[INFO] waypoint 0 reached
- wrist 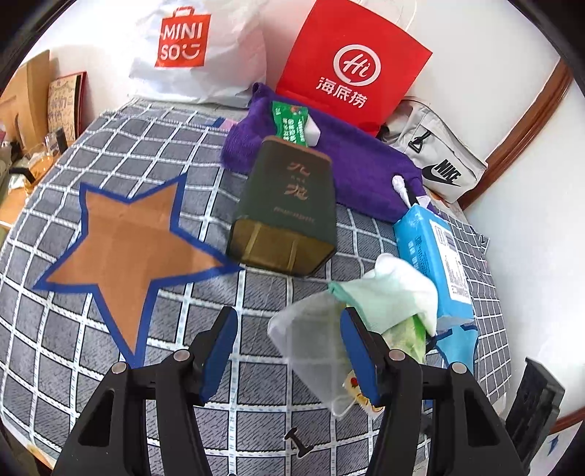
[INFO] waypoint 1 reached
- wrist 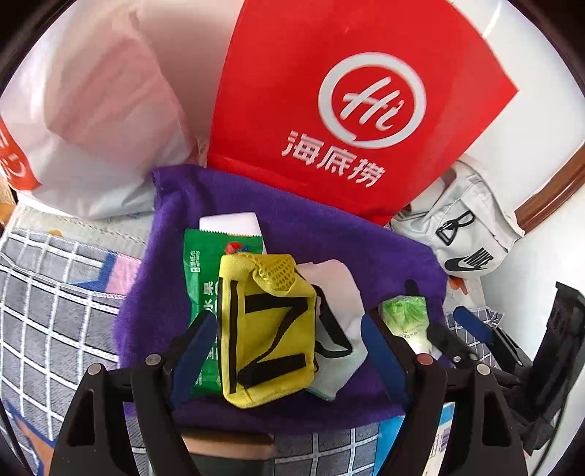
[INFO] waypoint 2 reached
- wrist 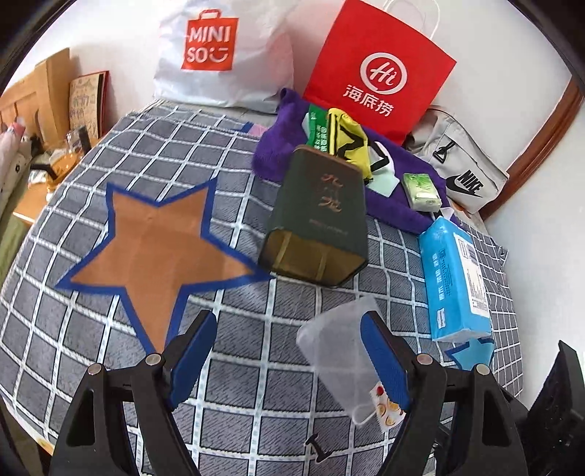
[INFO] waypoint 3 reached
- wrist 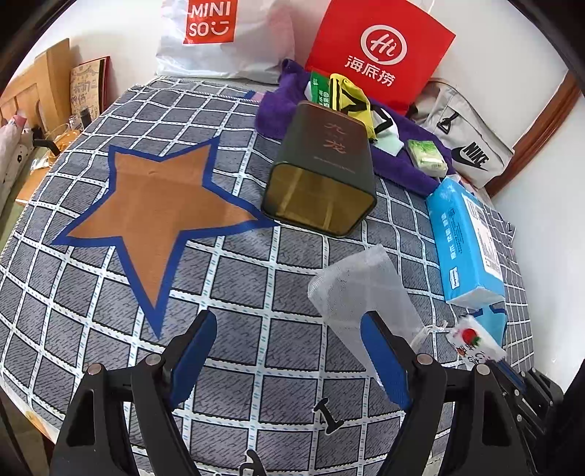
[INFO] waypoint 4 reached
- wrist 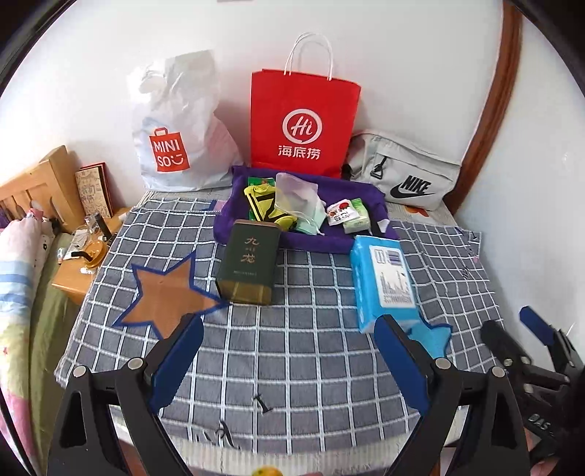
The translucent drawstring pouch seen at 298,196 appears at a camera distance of 439 millimeters.
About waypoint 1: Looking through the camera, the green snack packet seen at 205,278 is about 144 millimeters away.
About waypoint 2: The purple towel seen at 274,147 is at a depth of 223 millimeters.
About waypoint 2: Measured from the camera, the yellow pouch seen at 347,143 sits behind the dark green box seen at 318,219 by 114 millimeters.
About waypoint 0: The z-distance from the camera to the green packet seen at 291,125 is 282 millimeters.
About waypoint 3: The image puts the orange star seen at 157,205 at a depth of 161 millimeters.
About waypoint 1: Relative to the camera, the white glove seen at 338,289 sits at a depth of 175 millimeters.
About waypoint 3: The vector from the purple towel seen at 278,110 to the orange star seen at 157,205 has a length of 157 millimeters.
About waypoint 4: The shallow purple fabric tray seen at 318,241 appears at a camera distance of 397 millimeters.
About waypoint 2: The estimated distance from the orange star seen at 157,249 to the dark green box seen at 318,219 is 137 millimeters.
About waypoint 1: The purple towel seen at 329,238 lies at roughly 248 millimeters from the camera.
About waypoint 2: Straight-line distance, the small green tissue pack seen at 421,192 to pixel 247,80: 325 millimeters.
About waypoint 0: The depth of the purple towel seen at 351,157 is 365 millimeters.
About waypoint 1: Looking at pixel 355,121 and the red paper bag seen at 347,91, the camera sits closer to the red paper bag seen at 347,91.
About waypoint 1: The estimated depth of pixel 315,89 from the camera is 128 millimeters.
